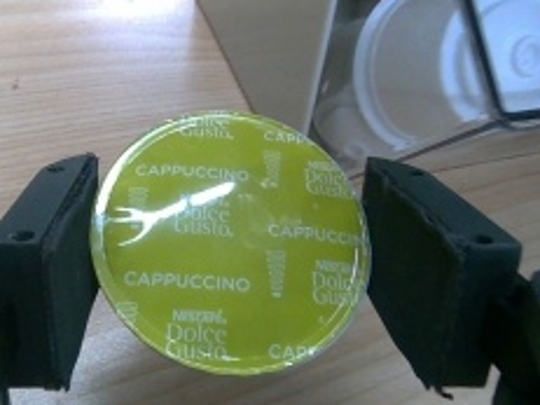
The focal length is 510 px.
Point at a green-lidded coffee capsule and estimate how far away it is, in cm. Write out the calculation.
Location: (230, 251)
Edges: (92, 243), (368, 243)
Apparent size = 368 - 92 = 276 px
Real size: about 4.8 cm
Distance from the camera = focal length * real size / apparent size = 510 * 4.8 / 276 = 8.9 cm
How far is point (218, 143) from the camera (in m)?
0.091
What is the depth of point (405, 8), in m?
0.138
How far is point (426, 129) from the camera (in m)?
0.135
